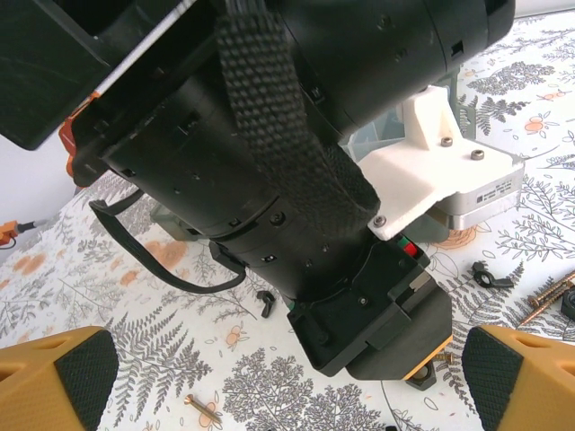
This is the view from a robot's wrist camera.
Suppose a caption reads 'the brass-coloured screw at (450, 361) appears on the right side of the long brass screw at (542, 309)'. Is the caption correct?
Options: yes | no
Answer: no
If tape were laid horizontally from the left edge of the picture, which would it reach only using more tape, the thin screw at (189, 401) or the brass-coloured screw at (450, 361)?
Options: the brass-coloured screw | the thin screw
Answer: the brass-coloured screw
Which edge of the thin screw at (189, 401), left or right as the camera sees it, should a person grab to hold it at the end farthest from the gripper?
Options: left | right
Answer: left
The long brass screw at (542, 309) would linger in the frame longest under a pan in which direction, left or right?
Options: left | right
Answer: right
